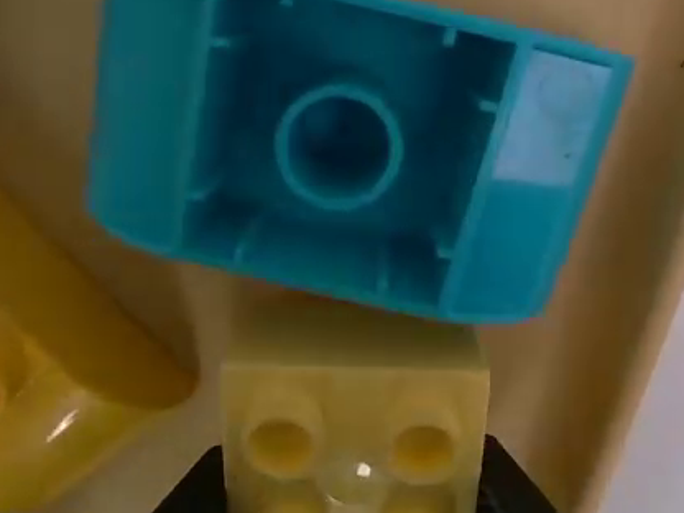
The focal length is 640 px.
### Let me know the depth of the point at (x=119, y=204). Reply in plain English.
The camera is 74 millimetres from the point at (x=119, y=204).

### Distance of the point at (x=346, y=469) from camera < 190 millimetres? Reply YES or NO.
YES

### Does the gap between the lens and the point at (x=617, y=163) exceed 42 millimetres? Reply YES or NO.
YES

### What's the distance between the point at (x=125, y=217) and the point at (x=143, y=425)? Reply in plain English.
Straight line: 35 millimetres.

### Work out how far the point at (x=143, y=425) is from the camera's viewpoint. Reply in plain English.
About 94 millimetres from the camera.

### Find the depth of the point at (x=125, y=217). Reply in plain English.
I'd estimate 75 millimetres.

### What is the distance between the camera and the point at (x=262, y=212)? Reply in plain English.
About 81 millimetres from the camera.

